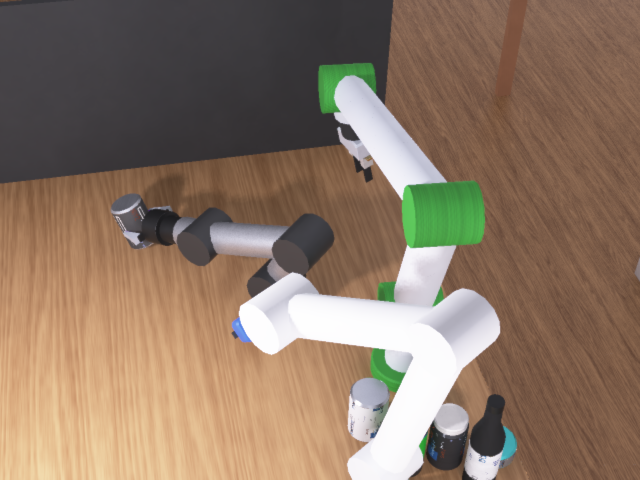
How far back from the lens is pixel 402,325?
Answer: 134 cm.
i need the depth for the bottle @ 486,443
Answer: Around 166 cm.
Which of pixel 56,109 and the jar @ 447,437 is the camera farther from?
Answer: That's pixel 56,109.
Tell me how far into the scene the can @ 367,408 sits, measured from the camera.
Answer: It's about 176 cm away.
Camera-wise, pixel 514,373 or pixel 289,252, which is closer?
Answer: Pixel 289,252 is closer to the camera.
camera to pixel 400,365 distance pls
Answer: About 191 cm.
Can you tell how far pixel 591,17 is from the camera?
Answer: The camera is 493 cm from pixel 591,17.
